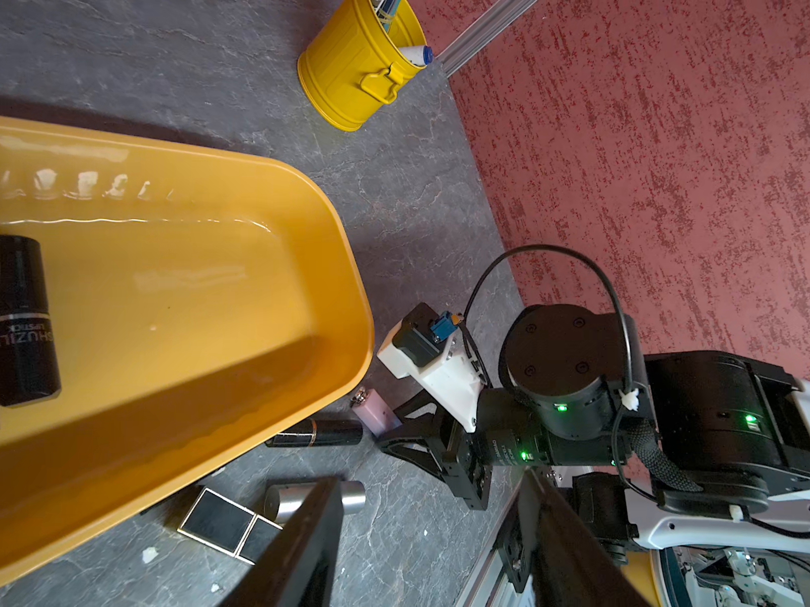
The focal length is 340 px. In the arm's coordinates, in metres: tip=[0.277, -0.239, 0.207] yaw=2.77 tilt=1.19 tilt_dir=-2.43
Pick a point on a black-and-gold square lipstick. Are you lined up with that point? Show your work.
Black-and-gold square lipstick: pixel (223, 520)
Spot straight below the gripper: (182, 495)
Offset right in the picture ≈ 0.019 m
Offset up in the picture ≈ -0.012 m
Picture right, in the arm's axes = (cos(yaw), sin(yaw)) = (cos(2.77), sin(2.77)) = (-0.932, 0.363)
Picture up, in the arm's axes = (-sin(yaw), cos(yaw)) = (-0.363, -0.932)
Move = offset right × picture right + offset up × picture up = 0.019 × (-0.932, 0.363) + (-0.012) × (-0.363, -0.932) = (-0.013, 0.018) m
Target = tip + move = (0.277, -0.239) + (-0.013, 0.018) = (0.264, -0.221) m
Distance to move = √((-0.013)² + 0.018²) = 0.022 m
Lined up (within 0.02 m)? 0.022 ≥ 0.02, so no
